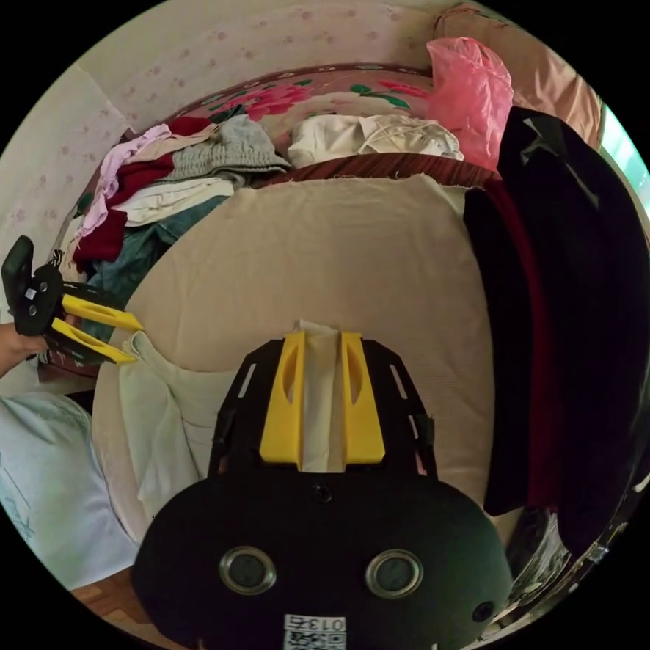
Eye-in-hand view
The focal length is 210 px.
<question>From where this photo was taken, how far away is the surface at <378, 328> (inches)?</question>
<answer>6.7 inches.</answer>
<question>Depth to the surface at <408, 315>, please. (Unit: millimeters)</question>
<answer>170 millimeters.</answer>
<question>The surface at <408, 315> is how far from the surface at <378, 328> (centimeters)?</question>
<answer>2.9 centimeters.</answer>
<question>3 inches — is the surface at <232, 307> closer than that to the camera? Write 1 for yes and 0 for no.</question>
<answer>0</answer>
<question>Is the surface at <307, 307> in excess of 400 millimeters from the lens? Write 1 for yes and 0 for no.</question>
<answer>0</answer>
